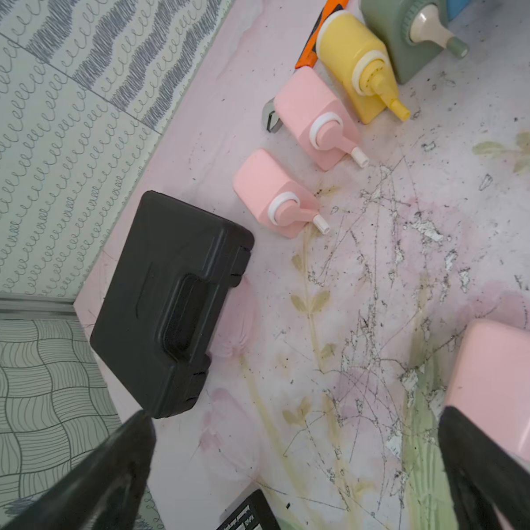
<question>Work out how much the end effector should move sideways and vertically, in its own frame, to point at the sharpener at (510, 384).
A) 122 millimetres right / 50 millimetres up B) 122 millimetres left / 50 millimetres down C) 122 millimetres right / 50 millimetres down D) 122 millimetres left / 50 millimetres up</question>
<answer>C)</answer>
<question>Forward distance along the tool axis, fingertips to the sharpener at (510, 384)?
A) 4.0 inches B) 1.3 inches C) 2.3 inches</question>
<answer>C)</answer>
